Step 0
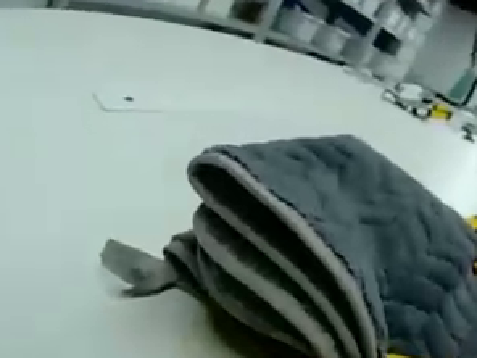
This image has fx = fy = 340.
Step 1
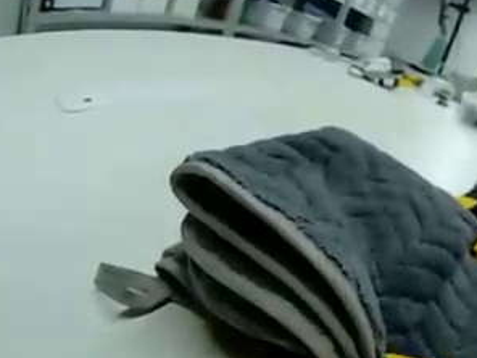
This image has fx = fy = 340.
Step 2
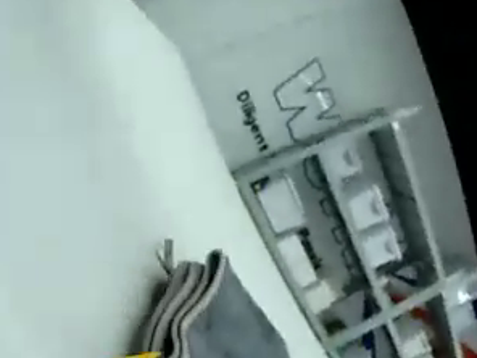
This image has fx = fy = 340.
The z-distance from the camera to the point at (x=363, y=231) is 2349 mm.
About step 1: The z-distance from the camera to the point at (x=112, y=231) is 189 mm.
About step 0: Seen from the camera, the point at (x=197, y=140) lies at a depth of 298 mm.
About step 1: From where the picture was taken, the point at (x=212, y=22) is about 2407 mm away.
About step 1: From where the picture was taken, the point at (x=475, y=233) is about 169 mm away.
